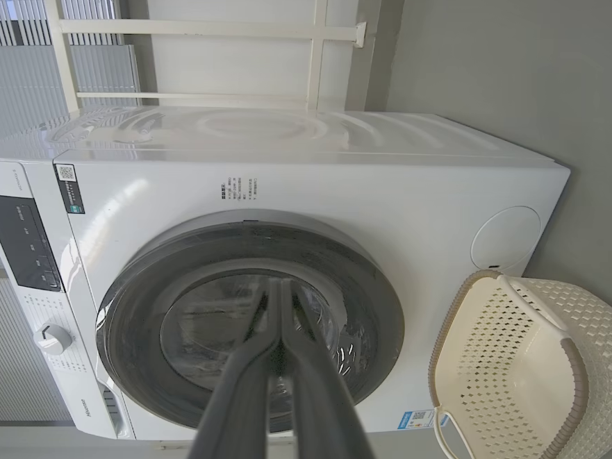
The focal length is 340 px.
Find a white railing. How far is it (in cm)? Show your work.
Location: (315, 31)
Opposite edges: (53, 47), (322, 47)
Apparent size = 322 - 53 = 269 px
Actual size: about 77.5 cm
Depth = focal length * actual size / apparent size = 340 * 77.5 / 269 = 98.0 cm
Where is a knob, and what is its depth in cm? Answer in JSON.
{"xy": [52, 339], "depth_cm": 52.4}
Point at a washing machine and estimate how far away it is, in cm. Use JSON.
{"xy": [157, 205], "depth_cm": 43.0}
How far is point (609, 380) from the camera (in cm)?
31.2
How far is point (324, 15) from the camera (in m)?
0.96
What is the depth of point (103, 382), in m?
0.59
